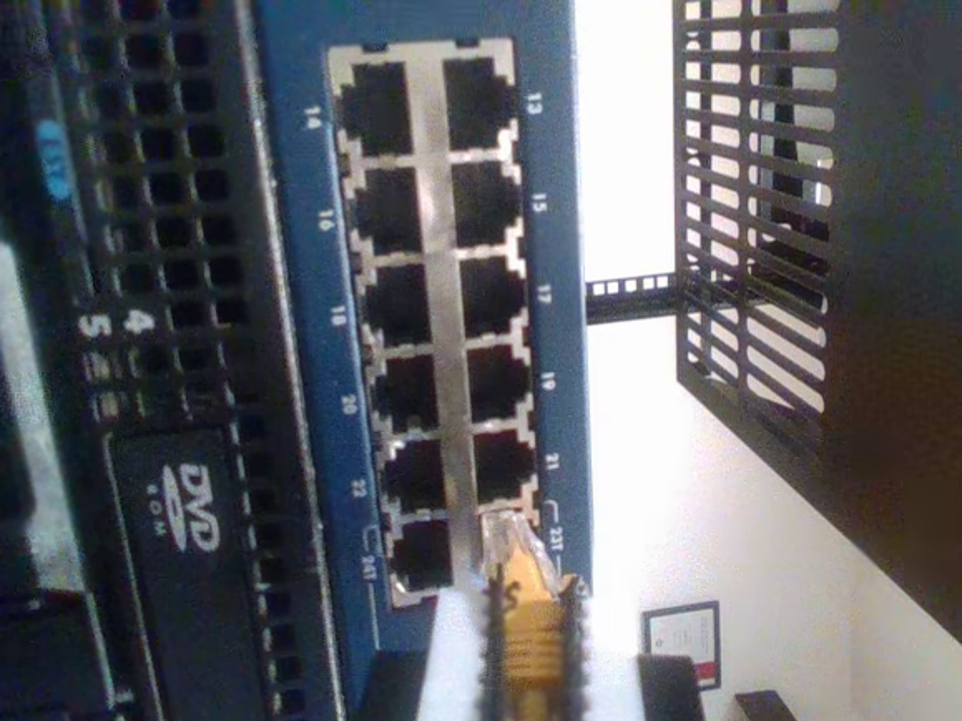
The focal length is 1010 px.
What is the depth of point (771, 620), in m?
3.474
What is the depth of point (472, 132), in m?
0.145
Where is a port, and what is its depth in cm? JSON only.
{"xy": [492, 289], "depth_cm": 15.3}
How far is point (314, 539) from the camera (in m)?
0.150
